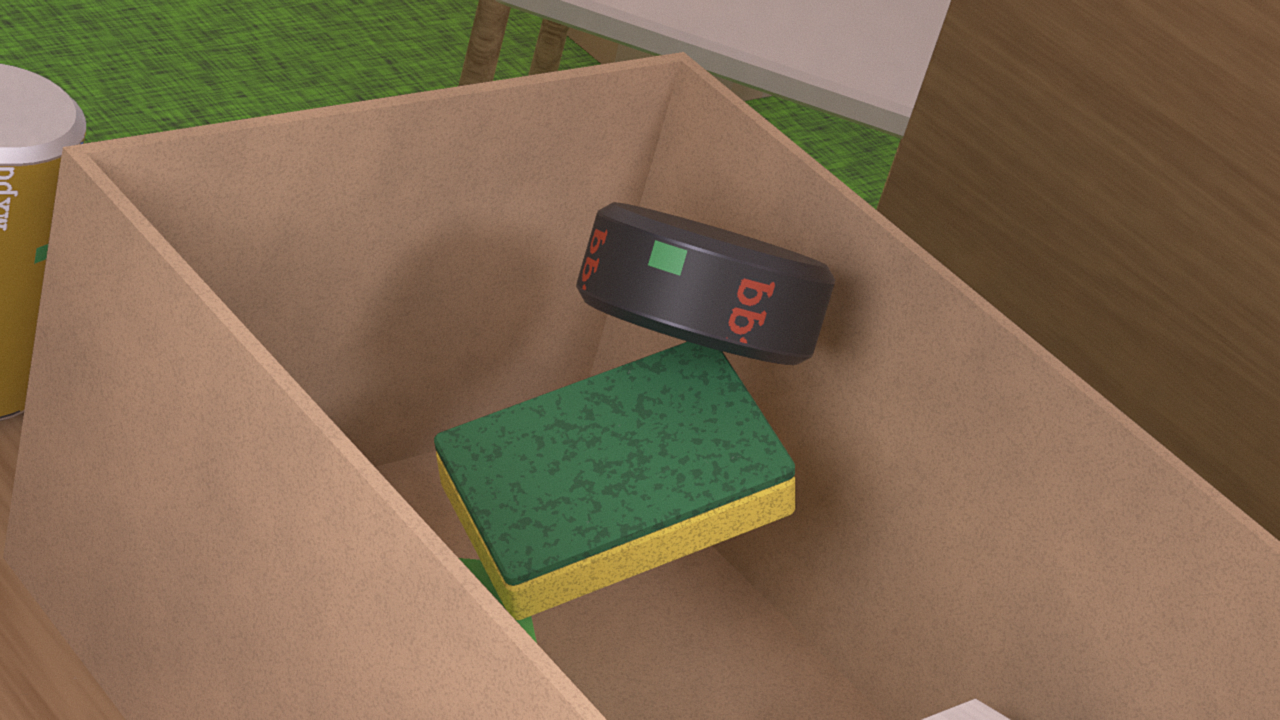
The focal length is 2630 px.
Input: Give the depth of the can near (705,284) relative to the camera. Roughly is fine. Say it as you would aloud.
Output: Eight hundred sixty millimetres
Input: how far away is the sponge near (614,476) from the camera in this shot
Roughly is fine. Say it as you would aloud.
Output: Eight hundred sixty-nine millimetres
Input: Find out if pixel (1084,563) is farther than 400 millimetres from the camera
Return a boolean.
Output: True
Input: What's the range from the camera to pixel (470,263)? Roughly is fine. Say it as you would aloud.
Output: Nine hundred seventy-six millimetres
